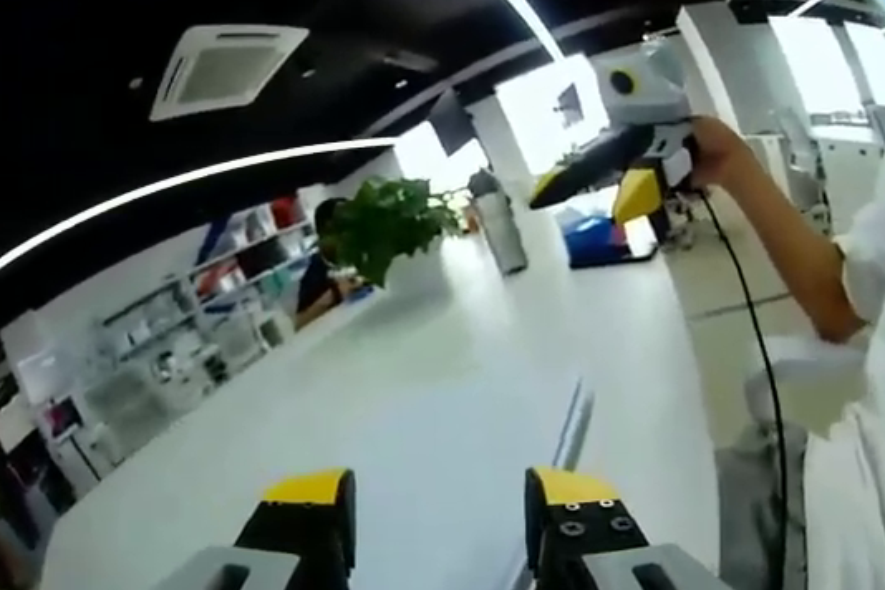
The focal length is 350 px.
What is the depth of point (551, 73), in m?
4.082
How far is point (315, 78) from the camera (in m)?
3.006
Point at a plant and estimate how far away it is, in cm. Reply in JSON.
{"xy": [391, 217], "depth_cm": 74.8}
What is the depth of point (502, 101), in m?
4.529
